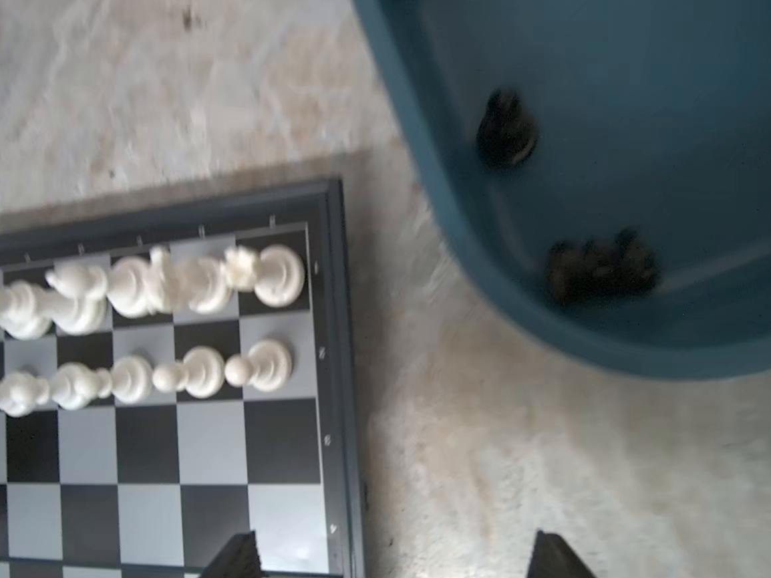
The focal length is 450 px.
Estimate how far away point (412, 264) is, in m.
0.167
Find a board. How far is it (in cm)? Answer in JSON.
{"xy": [35, 532], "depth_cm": 18.0}
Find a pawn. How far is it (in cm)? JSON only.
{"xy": [262, 370], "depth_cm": 14.8}
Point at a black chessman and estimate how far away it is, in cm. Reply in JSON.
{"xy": [596, 270], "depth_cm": 14.4}
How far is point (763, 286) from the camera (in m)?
0.132
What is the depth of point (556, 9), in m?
0.157
